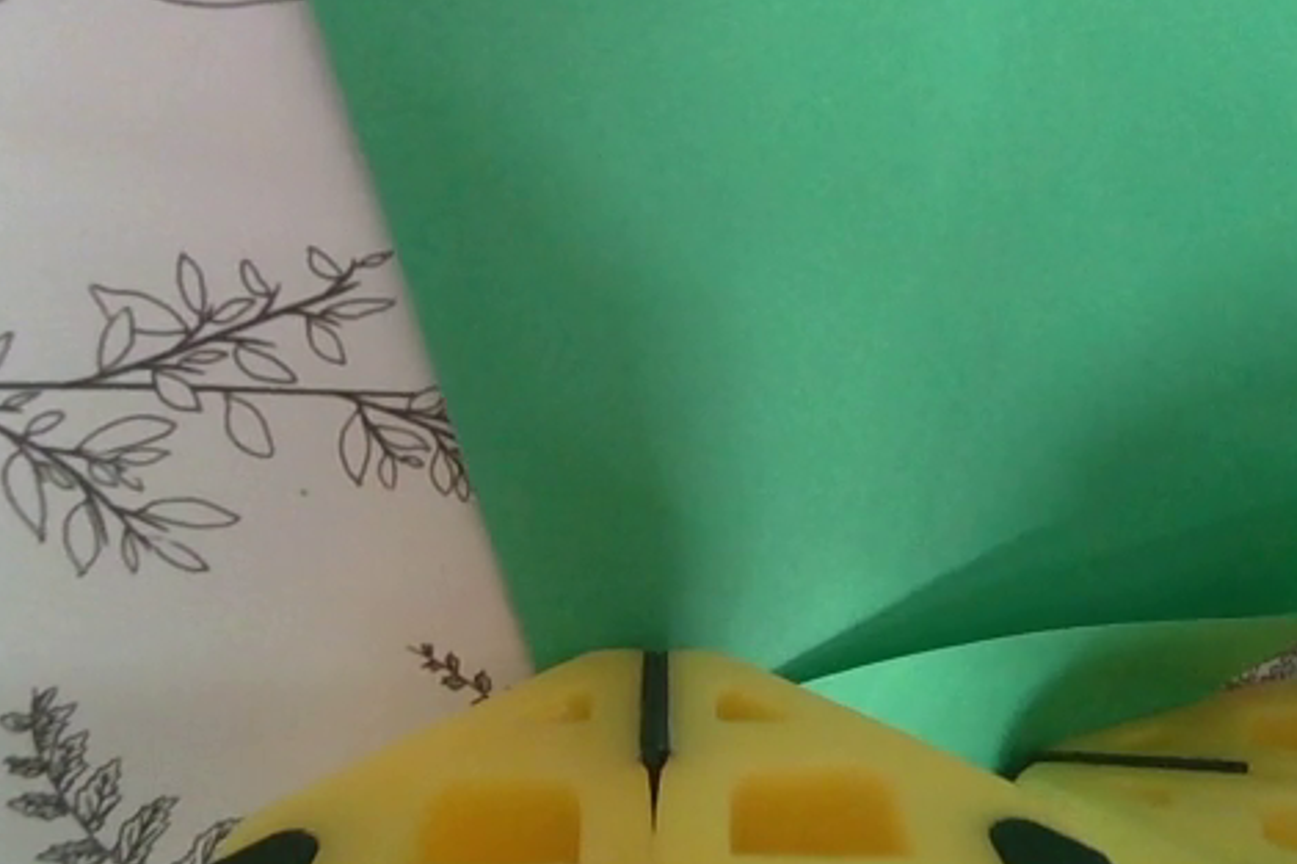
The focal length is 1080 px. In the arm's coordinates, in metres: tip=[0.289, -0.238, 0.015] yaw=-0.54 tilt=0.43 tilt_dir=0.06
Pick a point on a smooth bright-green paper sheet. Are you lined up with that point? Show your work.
Smooth bright-green paper sheet: at (873, 53)
Going straight down, the gripper lands at: (651, 701)
Error right in the image ≈ 0.020 m
Error up in the image ≈ 0.055 m
Image right, in the arm's axes = (cos(yaw), sin(yaw)) = (cos(-0.54), sin(-0.54)) = (0.858, -0.514)
Image up, in the arm's axes = (-sin(yaw), cos(yaw)) = (0.514, 0.858)
Move = error right × image right + error up × image up = 0.020 × (0.858, -0.514) + 0.055 × (0.514, 0.858) = (0.045, 0.037) m
Goal = tip + move = (0.289, -0.238) + (0.045, 0.037) = (0.334, -0.201) m
Distance to move = √(0.045² + 0.037²) = 0.058 m
Lined up (within 0.02 m)? 0.058 ≥ 0.02, so no
